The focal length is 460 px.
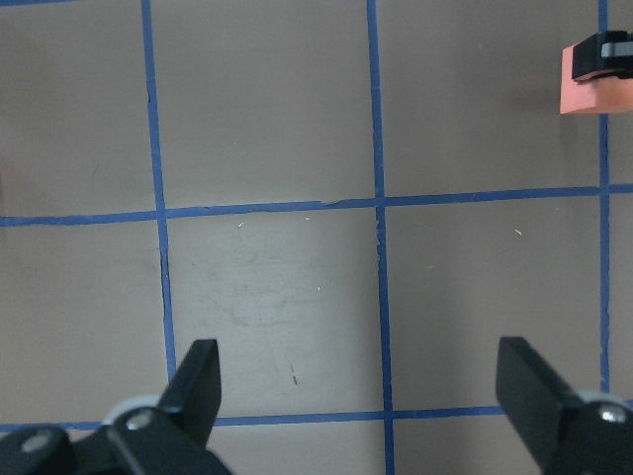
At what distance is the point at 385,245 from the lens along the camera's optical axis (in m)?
0.50

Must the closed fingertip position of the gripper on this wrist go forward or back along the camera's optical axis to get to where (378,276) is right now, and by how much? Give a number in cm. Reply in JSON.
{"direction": "forward", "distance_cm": 34.4}

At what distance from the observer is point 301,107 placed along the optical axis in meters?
0.49

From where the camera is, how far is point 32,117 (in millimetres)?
500

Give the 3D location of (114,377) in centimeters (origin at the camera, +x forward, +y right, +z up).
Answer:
(51.8, -23.6, -15.9)

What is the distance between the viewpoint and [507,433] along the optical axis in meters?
0.51

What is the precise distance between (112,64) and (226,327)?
30.8cm

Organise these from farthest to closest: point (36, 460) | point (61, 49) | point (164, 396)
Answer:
point (61, 49), point (164, 396), point (36, 460)

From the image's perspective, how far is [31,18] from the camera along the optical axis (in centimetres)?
49.3

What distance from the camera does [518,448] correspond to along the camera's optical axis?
512mm

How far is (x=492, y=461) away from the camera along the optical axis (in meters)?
0.51

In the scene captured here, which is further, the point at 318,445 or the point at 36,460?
the point at 318,445

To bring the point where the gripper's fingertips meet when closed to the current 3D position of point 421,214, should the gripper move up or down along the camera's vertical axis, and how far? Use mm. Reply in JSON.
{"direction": "up", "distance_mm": 62}

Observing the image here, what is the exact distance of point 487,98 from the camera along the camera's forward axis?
48.7 cm

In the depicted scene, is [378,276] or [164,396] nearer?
[164,396]

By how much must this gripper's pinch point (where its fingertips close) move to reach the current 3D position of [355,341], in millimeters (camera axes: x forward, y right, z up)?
(349, 23, -78)

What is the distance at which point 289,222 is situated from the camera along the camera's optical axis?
0.50 metres

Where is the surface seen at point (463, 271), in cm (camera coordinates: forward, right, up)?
(50.0, 15.0, -3.9)

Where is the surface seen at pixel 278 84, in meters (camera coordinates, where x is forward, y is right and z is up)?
(0.491, -0.049, 0.161)

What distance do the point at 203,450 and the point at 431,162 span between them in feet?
1.47

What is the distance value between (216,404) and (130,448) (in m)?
0.05

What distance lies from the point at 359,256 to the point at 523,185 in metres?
0.19

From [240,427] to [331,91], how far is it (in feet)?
1.26

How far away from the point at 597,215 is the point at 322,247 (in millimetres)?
296

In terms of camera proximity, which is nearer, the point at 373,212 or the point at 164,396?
the point at 164,396

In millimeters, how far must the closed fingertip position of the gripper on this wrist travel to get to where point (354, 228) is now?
344

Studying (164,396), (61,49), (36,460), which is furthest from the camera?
(61,49)
